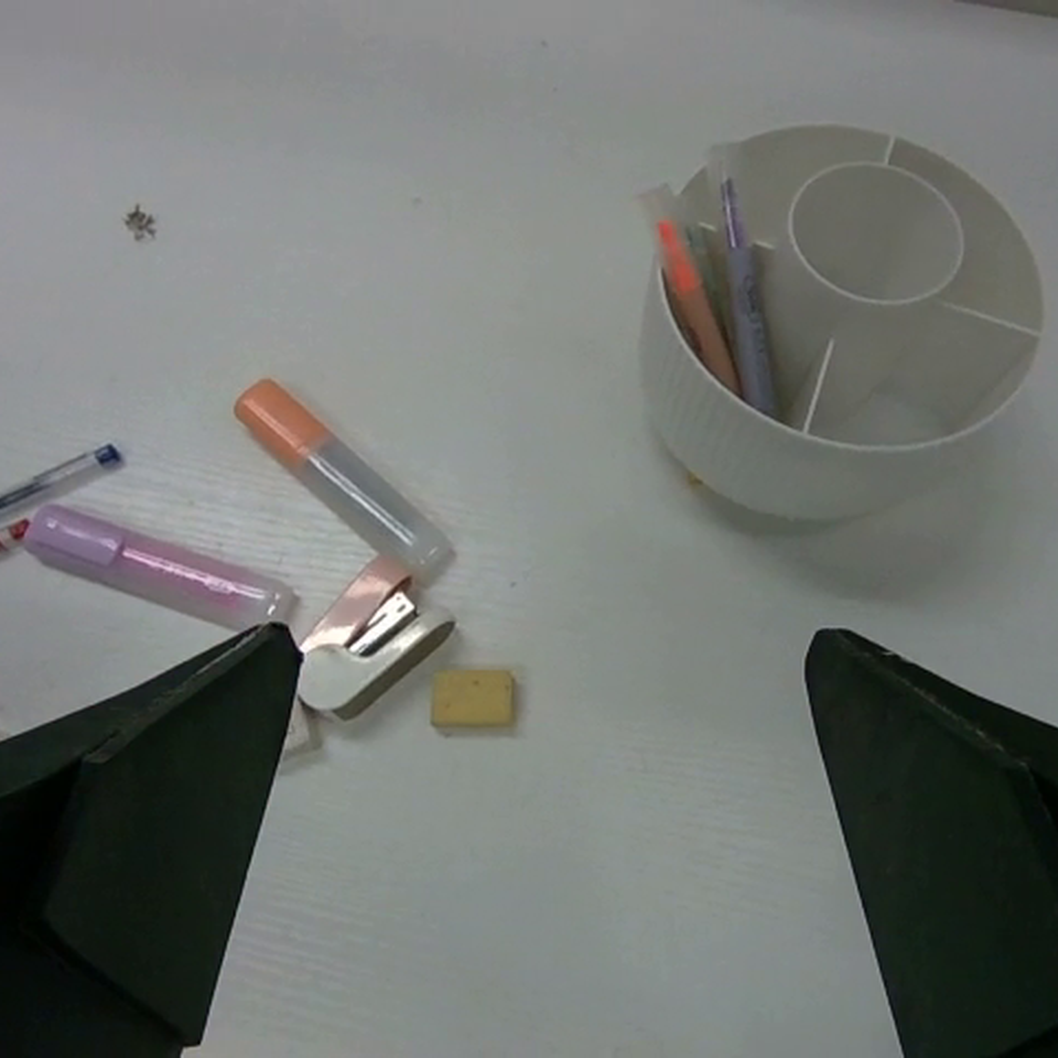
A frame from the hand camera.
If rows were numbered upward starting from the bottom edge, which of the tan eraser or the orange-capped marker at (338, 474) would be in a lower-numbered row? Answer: the tan eraser
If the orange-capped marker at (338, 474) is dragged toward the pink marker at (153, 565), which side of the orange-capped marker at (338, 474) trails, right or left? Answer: right
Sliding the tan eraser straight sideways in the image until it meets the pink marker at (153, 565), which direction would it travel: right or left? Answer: left
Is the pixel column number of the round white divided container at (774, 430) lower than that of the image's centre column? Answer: no
